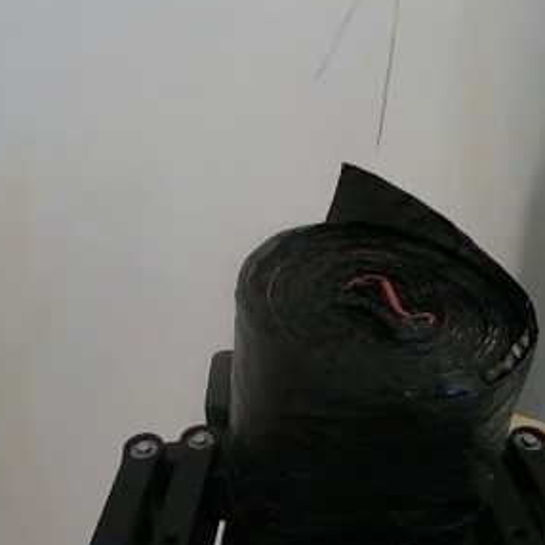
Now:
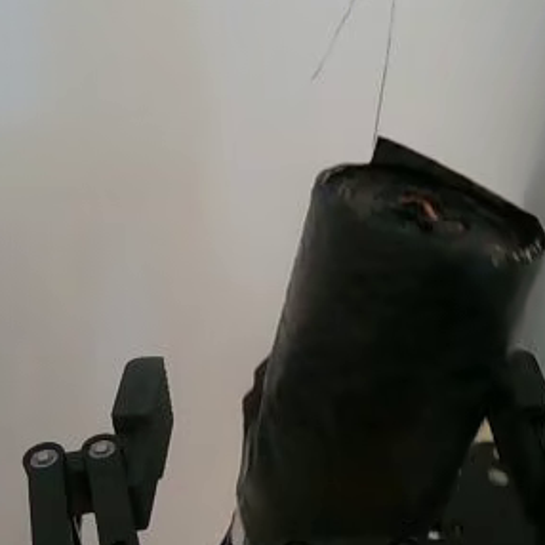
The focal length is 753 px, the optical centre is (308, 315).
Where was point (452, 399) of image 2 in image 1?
moved
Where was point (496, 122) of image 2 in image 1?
[500, 120]
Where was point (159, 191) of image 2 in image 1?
[164, 189]
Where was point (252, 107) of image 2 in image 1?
[257, 105]
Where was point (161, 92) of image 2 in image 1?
[166, 91]
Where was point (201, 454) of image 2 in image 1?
hidden
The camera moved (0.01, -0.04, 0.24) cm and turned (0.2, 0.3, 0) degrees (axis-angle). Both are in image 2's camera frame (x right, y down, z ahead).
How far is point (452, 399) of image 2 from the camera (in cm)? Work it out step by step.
In image 1: it moved, so can't triangulate
Depth by eye ≈ 15.2 cm
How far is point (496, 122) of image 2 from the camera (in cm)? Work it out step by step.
In image 1: (500, 120)
Lens distortion: small
Corrected for the turn = (500, 120) rotated by (-0.2, -0.3, 0) degrees = (496, 123)
Disparity in y = 123 − 122 = 1 px, too small to triangulate
Depth by eye ≈ 72.9 cm
